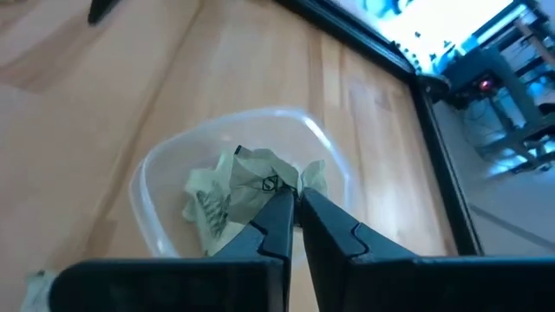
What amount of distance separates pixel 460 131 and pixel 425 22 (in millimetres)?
2042

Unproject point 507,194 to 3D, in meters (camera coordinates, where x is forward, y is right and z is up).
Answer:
(2.537, 2.111, -0.358)

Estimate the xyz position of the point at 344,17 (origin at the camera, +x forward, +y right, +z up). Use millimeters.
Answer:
(446, 110, 218)

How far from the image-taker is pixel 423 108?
44.1 cm

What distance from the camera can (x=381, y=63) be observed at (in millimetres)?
461

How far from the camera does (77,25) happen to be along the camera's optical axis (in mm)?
214

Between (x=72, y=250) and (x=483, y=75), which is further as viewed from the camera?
(x=483, y=75)

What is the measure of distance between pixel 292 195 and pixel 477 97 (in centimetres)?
359.9

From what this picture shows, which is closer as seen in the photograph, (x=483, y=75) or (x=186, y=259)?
(x=186, y=259)

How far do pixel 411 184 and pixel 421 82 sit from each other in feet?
0.716

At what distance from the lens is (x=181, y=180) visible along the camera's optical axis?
0.631ft

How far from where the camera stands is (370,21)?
1.665 feet

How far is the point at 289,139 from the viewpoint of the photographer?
23.5cm

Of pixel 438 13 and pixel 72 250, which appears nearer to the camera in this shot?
pixel 72 250

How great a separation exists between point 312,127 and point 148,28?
6.73 inches

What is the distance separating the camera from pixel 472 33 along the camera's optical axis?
3.650m

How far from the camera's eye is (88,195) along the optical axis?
161 millimetres
